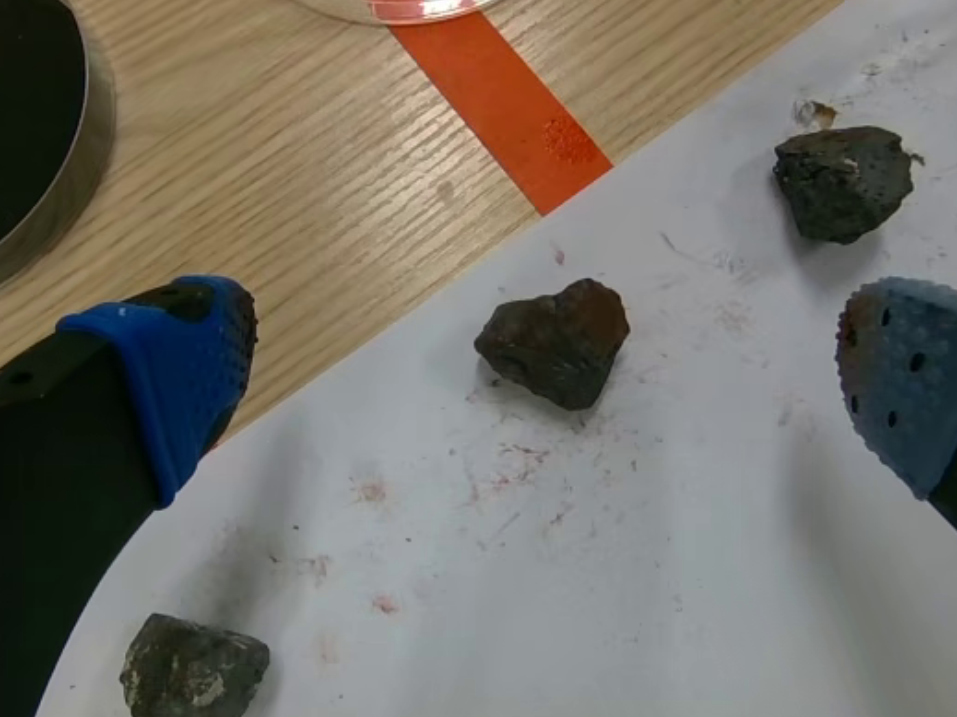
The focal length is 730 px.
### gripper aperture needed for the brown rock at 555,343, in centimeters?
2.3cm

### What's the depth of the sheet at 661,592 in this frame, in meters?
0.137m

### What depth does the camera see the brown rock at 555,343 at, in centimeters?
13.0cm

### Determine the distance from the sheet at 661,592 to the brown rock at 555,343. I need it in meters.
0.052m

